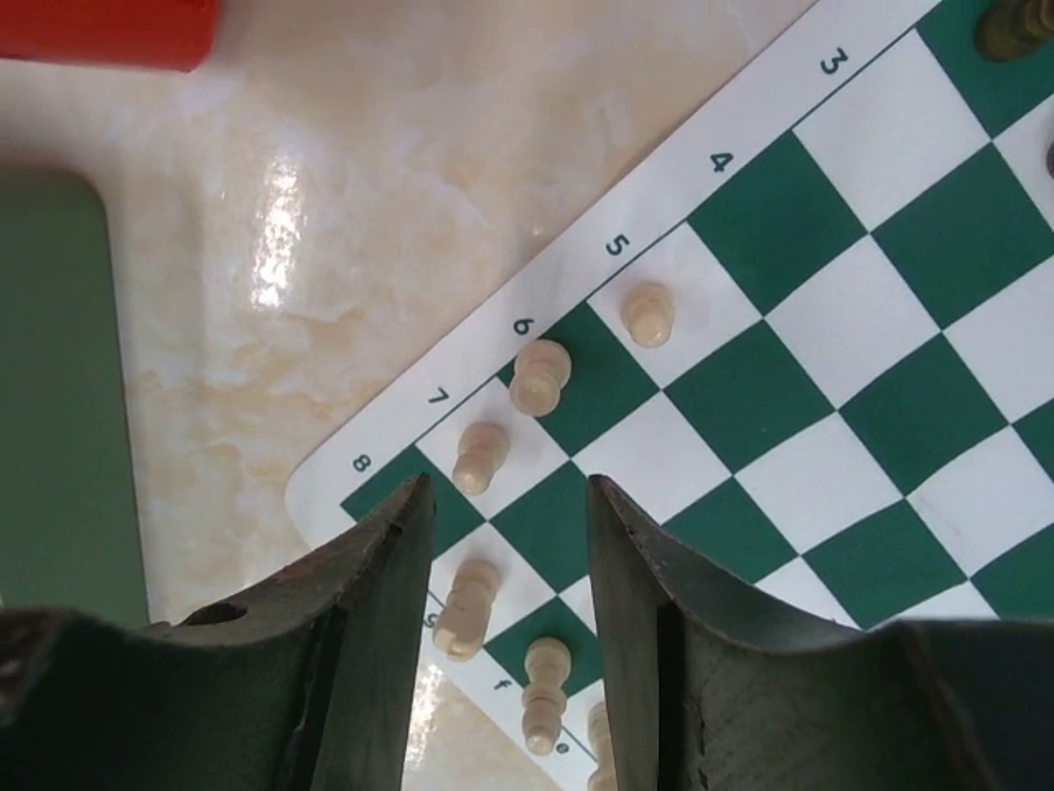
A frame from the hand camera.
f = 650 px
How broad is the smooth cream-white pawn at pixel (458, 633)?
1.5 cm
